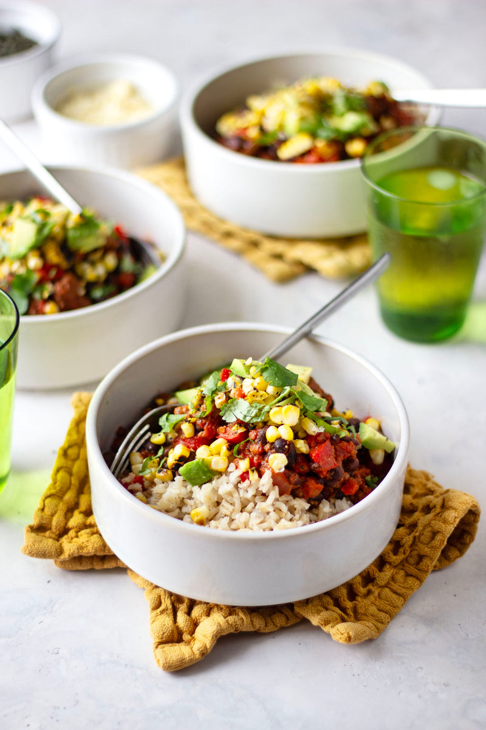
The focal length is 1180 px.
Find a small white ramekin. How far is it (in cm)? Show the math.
Location: (110, 136)
Endpoints: (33, 113), (175, 110)
Span in the image = √((175 - 33)² + (113 - 110)²) = 142 px
True span ≈ 10.5 cm
Distance from the camera = focal length × true span / span in the image = 1180 × 10.5 / 142 = 87.3 cm
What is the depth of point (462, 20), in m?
1.089
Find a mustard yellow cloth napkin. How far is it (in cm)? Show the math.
Location: (204, 623)
Endpoints: (25, 546), (459, 557)
Span in the image = √((459 - 25)² + (557 - 546)²) = 434 px
True span ≈ 20.9 cm
Distance from the camera = focal length × true span / span in the image = 1180 × 20.9 / 434 = 56.8 cm
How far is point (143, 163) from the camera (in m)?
0.878
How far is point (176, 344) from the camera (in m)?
0.622
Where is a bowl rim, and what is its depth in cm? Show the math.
Location: (239, 534)
Endpoints: (86, 427), (407, 451)
Span in the image = √((407 - 86)² + (451 - 427)²) = 322 px
True span ≈ 14.9 cm
Distance from the camera = focal length × true span / span in the image = 1180 × 14.9 / 322 = 54.6 cm
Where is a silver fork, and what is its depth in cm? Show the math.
Location: (276, 351)
Endpoints: (110, 468), (390, 258)
Span in the image = √((390 - 110)² + (468 - 258)²) = 350 px
True span ≈ 18.2 cm
Distance from the camera = focal length × true span / span in the image = 1180 × 18.2 / 350 = 61.4 cm
